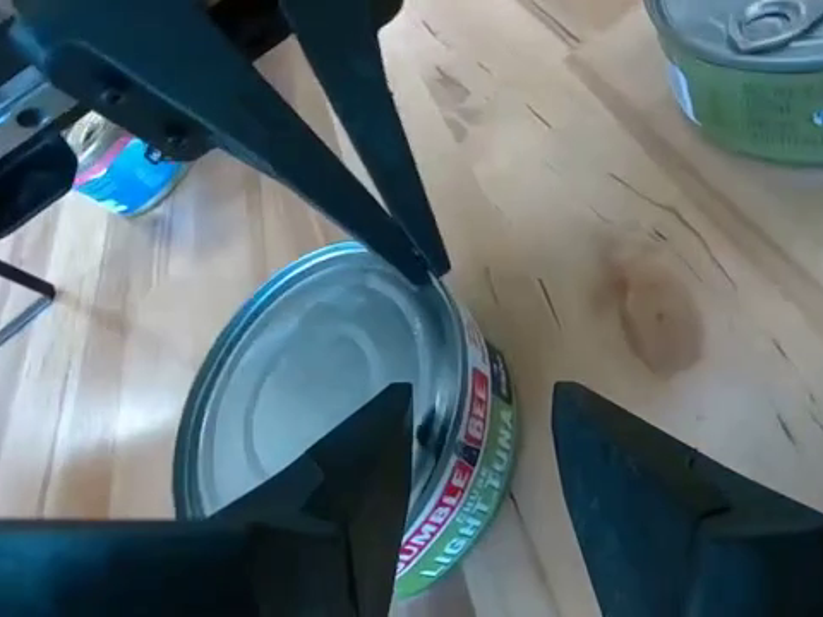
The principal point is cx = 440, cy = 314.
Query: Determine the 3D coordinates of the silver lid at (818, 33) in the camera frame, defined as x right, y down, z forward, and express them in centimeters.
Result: [7.3, -5.4, 10.6]
